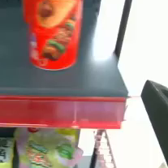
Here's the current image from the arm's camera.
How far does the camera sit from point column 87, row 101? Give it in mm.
321 millimetres

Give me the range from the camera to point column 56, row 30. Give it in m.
0.327 metres

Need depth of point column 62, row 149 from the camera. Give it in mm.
559 millimetres

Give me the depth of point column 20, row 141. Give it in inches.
23.7 inches

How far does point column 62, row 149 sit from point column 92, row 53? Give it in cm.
24.4 centimetres

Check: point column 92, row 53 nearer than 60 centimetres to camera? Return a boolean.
true

